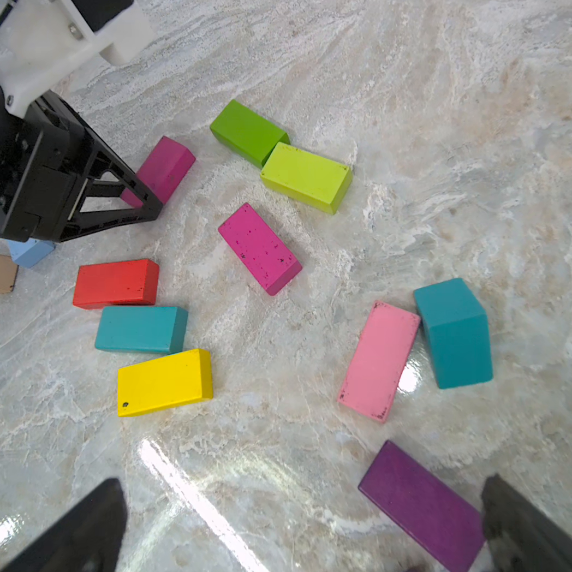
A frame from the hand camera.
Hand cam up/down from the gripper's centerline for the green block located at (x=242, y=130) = up
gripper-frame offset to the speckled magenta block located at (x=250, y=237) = left 4.3 cm; up 0.4 cm; forward 17.8 cm
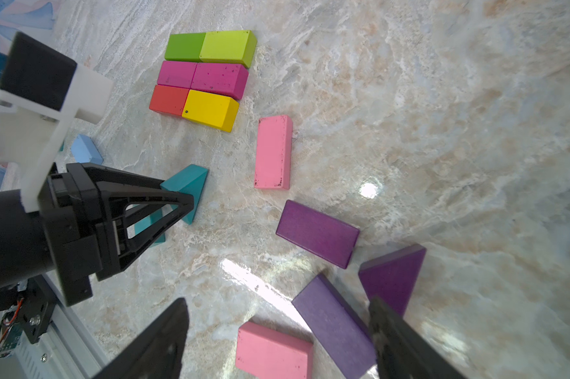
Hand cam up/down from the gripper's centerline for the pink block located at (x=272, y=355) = down
